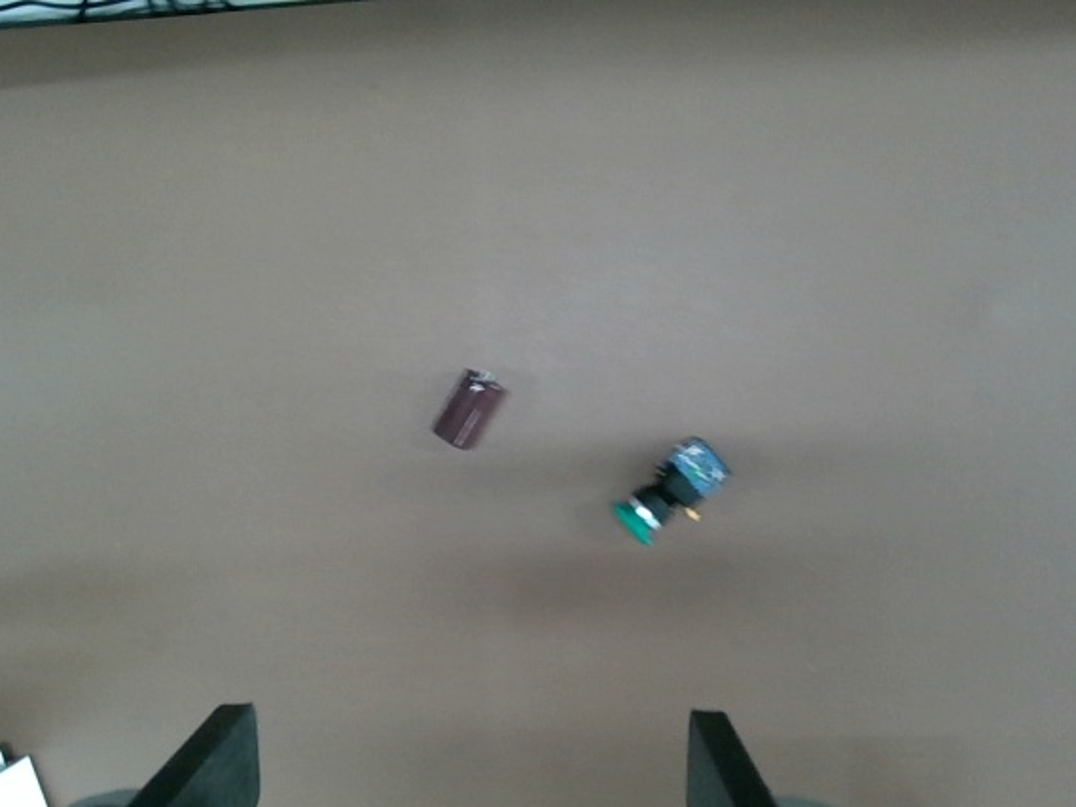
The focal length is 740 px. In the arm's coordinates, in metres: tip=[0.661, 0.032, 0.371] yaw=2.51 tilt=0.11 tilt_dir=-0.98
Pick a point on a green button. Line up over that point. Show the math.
Green button: at (669, 489)
Spot straight below the gripper: (560, 499)
Error right in the picture ≈ 0.075 m
Error up in the picture ≈ 0.011 m
Picture right, in the arm's axes = (cos(yaw), sin(yaw)) = (cos(2.51), sin(2.51)) = (-0.807, 0.590)
Picture up, in the arm's axes = (-sin(yaw), cos(yaw)) = (-0.590, -0.807)
Move = error right × picture right + error up × picture up = 0.075 × (-0.807, 0.590) + 0.011 × (-0.590, -0.807) = (-0.067, 0.035) m
Goal = tip + move = (0.661, 0.032) + (-0.067, 0.035) = (0.594, 0.067) m
Distance to move = √((-0.067)² + 0.035²) = 0.076 m
Already lined up (within 0.02 m)? 0.076 ≥ 0.02, so no
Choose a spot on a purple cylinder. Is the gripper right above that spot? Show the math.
Purple cylinder: at (470, 406)
Spot straight below the gripper: (560, 499)
Error right in the picture ≈ -0.060 m
Error up in the picture ≈ 0.069 m
Picture right, in the arm's axes = (cos(yaw), sin(yaw)) = (cos(2.51), sin(2.51)) = (-0.807, 0.590)
Picture up, in the arm's axes = (-sin(yaw), cos(yaw)) = (-0.590, -0.807)
Move = error right × picture right + error up × picture up = -0.060 × (-0.807, 0.590) + 0.069 × (-0.590, -0.807) = (0.008, -0.091) m
Goal = tip + move = (0.661, 0.032) + (0.008, -0.091) = (0.669, -0.059) m
Distance to move = √(0.008² + (-0.091)²) = 0.091 m
Lined up (within 0.02 m)? 0.091 ≥ 0.02, so no
